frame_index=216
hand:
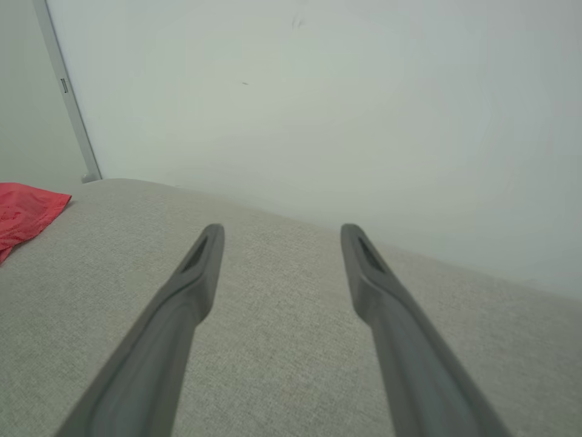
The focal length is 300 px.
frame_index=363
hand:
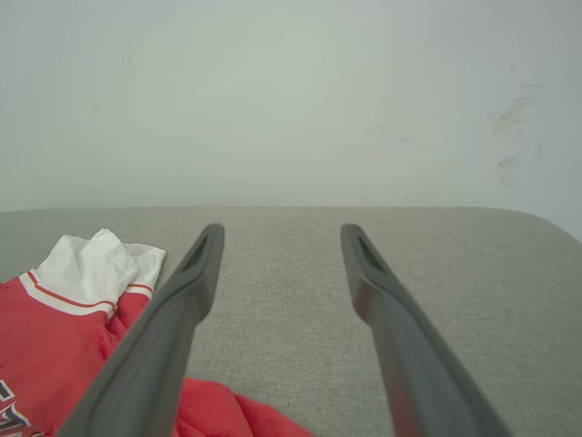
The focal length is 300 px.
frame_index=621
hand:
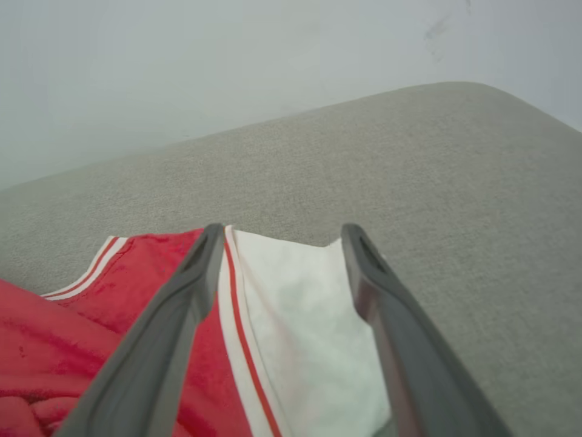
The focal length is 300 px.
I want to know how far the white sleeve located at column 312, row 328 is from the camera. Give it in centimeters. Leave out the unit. 16.0
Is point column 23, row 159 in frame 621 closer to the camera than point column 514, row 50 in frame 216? No
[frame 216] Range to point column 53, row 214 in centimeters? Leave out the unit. 41.0
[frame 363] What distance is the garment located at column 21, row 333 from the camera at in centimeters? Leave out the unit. 25.3
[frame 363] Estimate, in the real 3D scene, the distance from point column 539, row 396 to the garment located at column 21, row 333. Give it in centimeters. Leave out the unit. 43.7
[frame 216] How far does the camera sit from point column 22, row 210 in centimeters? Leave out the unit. 36.1
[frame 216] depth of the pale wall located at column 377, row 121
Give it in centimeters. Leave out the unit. 45.5
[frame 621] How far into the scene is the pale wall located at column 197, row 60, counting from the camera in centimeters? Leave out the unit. 48.1
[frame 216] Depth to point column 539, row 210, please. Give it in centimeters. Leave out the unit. 40.5
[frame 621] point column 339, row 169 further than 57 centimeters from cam No
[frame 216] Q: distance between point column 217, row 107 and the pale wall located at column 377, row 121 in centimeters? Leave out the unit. 32.0
